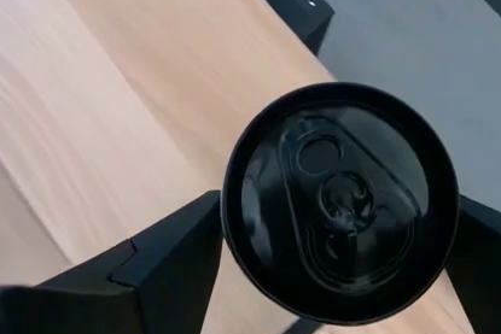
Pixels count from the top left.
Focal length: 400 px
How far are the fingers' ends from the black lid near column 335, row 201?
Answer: about 0.8 in
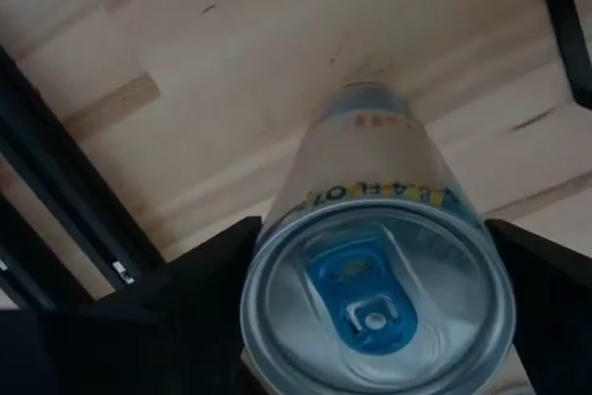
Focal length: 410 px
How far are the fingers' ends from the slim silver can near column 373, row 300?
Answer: about 1.3 in
